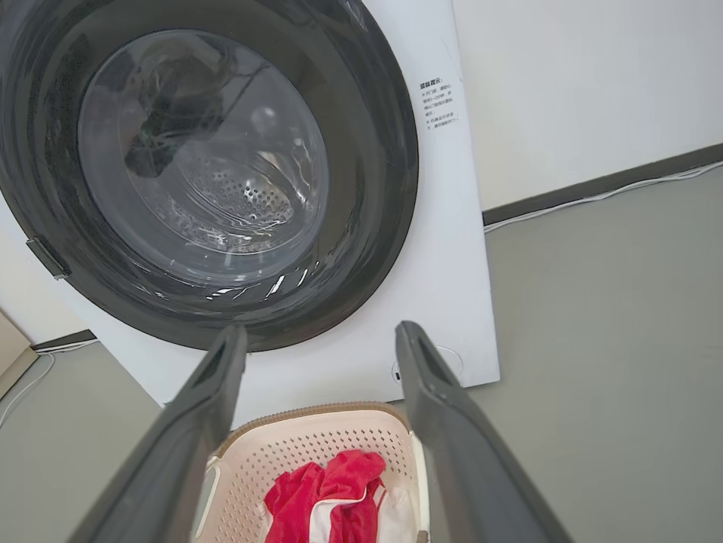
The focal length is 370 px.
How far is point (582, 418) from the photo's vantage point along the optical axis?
22.66 inches

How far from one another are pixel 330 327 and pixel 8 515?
37.84 inches

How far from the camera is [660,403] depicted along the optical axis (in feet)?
1.85

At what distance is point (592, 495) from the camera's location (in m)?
0.48

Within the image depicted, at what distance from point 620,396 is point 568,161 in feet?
2.31

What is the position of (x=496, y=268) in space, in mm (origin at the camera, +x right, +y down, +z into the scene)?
(327, -4, 955)

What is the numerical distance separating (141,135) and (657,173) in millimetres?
1252

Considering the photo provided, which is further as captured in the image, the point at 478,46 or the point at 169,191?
the point at 478,46

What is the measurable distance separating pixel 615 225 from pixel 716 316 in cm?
36.4

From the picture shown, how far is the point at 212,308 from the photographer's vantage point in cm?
52.3

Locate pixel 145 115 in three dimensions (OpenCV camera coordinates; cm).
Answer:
(-26.8, -19.5, 44.4)

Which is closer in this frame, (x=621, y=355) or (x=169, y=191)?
(x=169, y=191)

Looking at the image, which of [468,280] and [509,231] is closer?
[468,280]

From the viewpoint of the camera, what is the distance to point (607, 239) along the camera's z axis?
0.94 meters

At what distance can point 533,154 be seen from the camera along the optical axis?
1059mm

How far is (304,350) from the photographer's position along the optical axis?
0.60m

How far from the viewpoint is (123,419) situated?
0.90 metres

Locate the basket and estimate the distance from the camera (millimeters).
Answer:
(316, 441), 564 millimeters
